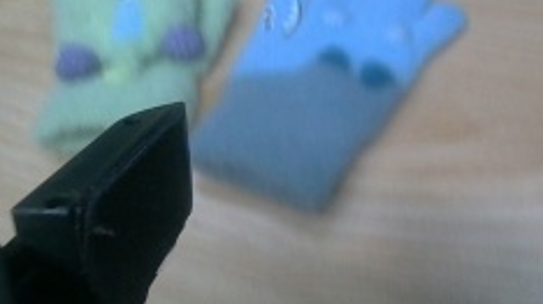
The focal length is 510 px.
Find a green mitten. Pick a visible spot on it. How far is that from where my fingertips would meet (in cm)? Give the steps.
Where the fingertips would meet: at (382, 138), depth ≈ 11.2 cm
Green mitten: at (140, 17), depth ≈ 21.1 cm
Ahead = object depth − fingertip depth = 21.1 − 11.2 = 9.9 cm
Right of the fingertips ≈ -9.4 cm
Down from the fingertips ≈ -4.5 cm
Total distance = √(ahead² + right² + down²) = √(9.9² + (-9.4)² + (-4.5)²) = 14.4 cm
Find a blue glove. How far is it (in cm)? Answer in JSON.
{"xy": [344, 42], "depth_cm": 21.3}
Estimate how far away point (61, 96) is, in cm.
19.3
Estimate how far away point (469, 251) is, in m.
0.169
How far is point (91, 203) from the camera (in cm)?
6.4
